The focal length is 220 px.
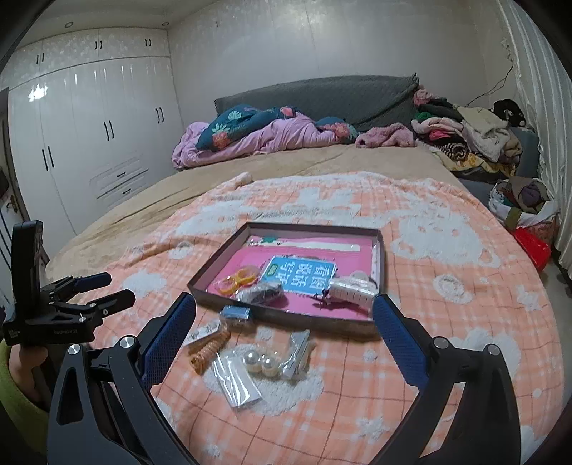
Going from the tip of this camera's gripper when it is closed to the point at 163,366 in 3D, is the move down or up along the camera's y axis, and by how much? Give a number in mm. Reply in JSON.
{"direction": "down", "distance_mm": 19}

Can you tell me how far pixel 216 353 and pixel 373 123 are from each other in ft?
6.787

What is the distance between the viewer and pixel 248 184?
90.8cm

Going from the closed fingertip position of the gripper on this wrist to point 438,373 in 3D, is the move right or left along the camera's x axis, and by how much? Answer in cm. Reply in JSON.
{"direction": "right", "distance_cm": 5.0}

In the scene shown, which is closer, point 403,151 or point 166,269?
point 166,269

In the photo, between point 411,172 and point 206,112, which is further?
point 206,112

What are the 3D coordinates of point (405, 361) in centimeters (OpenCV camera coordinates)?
(5.1, 5.3, 7.0)

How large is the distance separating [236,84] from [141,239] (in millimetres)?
2293

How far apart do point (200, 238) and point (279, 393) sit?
1.339ft

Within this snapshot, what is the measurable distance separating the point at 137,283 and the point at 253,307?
0.320 meters

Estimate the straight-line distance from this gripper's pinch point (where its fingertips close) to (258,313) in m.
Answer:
0.186

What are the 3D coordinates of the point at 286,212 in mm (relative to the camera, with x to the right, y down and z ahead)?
(6, -61, 596)

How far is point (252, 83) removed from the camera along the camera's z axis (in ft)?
6.666

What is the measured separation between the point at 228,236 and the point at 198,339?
0.976 feet

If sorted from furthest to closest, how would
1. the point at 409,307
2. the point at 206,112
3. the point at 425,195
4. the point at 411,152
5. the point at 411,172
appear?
the point at 206,112 > the point at 411,152 > the point at 411,172 > the point at 425,195 > the point at 409,307

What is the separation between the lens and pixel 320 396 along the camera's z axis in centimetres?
20.1

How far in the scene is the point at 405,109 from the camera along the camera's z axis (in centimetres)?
152.6

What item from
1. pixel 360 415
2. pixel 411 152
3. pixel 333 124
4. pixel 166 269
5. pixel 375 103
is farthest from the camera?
pixel 375 103

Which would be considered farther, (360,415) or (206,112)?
(206,112)

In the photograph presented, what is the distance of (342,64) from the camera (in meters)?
1.637

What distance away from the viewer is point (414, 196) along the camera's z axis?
23.34 inches

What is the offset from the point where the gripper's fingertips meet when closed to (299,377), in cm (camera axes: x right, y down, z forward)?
(1.8, 13.8, 9.8)

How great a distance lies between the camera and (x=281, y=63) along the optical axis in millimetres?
1814

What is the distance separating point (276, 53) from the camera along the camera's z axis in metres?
1.762

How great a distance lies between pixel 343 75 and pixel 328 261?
7.034 ft

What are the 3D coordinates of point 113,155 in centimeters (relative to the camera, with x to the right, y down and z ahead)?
(-182.7, -85.1, 171.0)

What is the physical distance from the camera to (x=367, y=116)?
169.3 cm
